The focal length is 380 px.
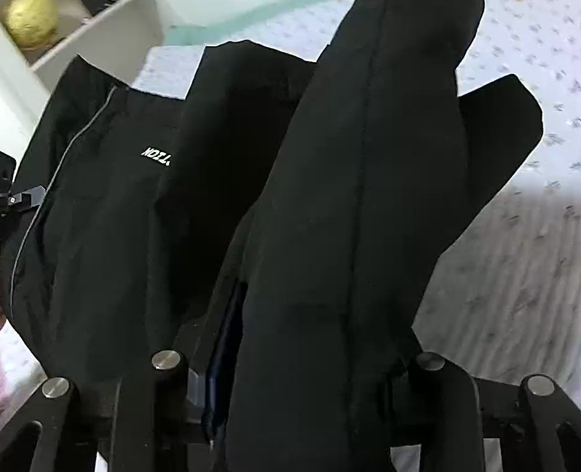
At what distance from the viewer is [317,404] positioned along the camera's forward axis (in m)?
0.07

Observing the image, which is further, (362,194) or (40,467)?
(362,194)

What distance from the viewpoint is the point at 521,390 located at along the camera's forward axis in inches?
2.63

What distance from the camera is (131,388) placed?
7.2 cm

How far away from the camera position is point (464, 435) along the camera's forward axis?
2.21 inches

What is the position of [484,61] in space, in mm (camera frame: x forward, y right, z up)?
(311, 194, 169)

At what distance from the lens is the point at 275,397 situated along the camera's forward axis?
6.8 centimetres

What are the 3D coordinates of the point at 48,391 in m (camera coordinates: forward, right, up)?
(0.066, -0.053, -0.036)

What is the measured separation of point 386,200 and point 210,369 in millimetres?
53

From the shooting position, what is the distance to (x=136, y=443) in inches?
2.20

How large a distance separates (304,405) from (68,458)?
0.156 feet

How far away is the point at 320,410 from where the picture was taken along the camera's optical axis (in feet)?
0.21

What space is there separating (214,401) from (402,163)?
0.221 feet

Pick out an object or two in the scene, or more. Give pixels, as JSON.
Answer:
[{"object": "logo", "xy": [156, 157]}]

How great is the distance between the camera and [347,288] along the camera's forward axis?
0.08 metres
